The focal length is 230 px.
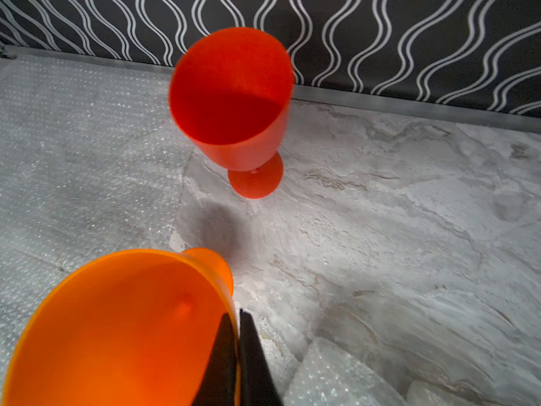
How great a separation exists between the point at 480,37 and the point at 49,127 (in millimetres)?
569

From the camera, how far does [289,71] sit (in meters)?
0.145

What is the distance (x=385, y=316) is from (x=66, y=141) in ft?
1.638

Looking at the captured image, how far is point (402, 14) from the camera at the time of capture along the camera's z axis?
236 mm

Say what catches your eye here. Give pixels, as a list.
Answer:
- orange goblet (123, 326)

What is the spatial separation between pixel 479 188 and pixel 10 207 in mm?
645

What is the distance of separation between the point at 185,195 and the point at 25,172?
0.895ft

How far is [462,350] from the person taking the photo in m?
0.269

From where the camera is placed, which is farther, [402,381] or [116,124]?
[116,124]

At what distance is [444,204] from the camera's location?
29.6 cm

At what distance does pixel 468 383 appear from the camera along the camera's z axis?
0.264m

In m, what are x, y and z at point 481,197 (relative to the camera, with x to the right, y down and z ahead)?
(0.242, -0.006, 0.297)

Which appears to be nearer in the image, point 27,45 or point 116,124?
point 116,124

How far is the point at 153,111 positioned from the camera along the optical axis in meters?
0.326

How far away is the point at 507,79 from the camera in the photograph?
11.08 inches

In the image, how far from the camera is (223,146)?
0.440ft

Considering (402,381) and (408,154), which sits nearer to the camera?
(402,381)

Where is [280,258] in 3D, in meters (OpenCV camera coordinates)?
(0.011, 0.064, 0.287)
